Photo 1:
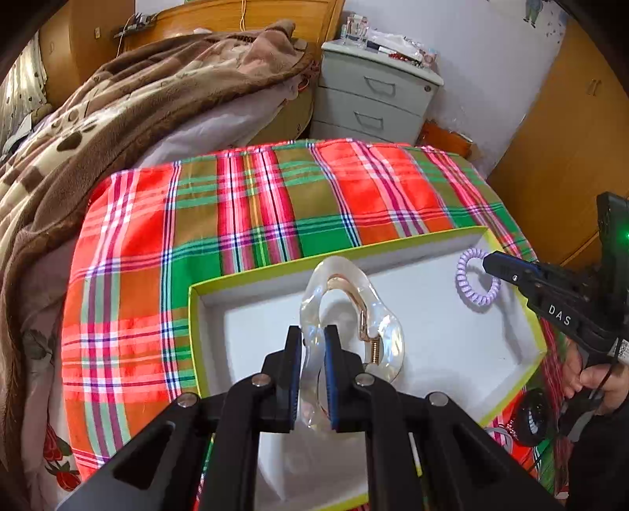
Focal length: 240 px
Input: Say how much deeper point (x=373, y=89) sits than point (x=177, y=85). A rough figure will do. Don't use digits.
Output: two hundred ninety-five millimetres
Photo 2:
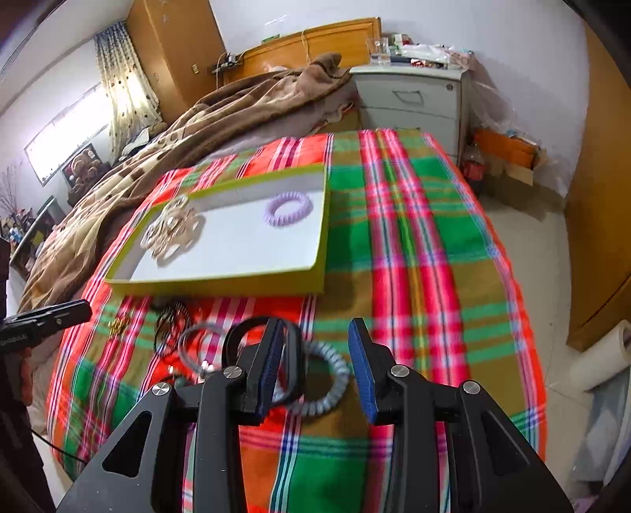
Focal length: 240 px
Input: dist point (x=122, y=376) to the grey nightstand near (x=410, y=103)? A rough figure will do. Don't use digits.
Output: nine hundred eighty-four millimetres
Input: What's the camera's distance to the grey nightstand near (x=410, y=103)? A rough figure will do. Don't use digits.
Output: six hundred fifty-five millimetres
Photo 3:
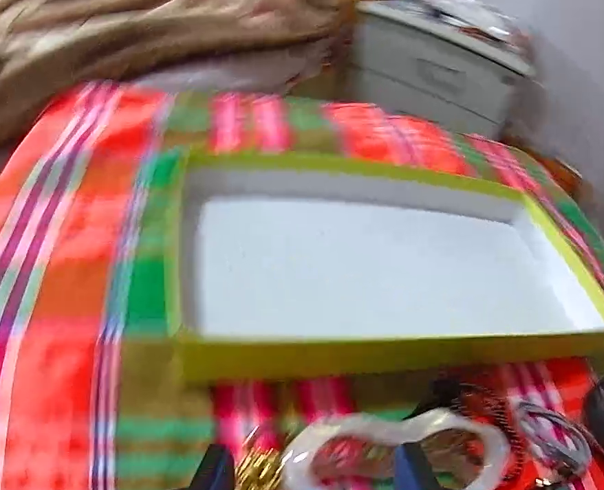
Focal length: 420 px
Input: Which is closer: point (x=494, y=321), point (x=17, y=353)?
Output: point (x=17, y=353)
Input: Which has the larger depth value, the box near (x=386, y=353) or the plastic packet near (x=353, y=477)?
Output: the box
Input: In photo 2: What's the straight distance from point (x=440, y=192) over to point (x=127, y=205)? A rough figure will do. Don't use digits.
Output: six hundred sixty-five millimetres
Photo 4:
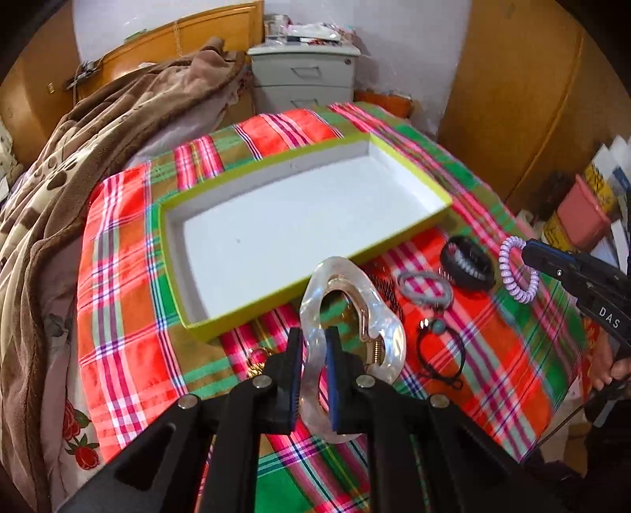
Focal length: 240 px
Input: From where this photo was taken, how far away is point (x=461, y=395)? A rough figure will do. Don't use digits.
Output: one hundred fifty-seven millimetres
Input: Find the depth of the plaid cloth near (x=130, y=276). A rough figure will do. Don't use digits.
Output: two hundred five millimetres
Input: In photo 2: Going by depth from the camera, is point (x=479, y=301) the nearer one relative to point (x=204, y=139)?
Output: yes
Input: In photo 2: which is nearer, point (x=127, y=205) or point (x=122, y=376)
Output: point (x=122, y=376)
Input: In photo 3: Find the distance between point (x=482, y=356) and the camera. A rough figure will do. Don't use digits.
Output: two hundred eleven millimetres
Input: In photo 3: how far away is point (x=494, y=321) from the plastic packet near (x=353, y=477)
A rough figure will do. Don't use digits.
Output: one hundred forty-five millimetres
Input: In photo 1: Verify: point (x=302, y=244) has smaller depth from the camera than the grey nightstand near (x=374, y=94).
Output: yes
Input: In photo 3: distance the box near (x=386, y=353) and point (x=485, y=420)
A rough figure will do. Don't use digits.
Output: sixty-seven millimetres
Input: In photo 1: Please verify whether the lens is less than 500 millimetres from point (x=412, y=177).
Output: yes
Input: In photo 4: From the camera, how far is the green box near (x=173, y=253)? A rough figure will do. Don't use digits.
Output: two hundred seven millimetres
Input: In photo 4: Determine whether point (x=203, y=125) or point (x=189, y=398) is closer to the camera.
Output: point (x=189, y=398)
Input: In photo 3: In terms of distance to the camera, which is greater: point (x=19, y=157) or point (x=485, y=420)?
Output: point (x=19, y=157)
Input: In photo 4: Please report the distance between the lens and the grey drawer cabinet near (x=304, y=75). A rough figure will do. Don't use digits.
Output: six hundred eighty-seven millimetres
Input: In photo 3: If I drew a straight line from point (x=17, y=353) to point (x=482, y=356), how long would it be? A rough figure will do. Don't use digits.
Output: two hundred forty-one millimetres
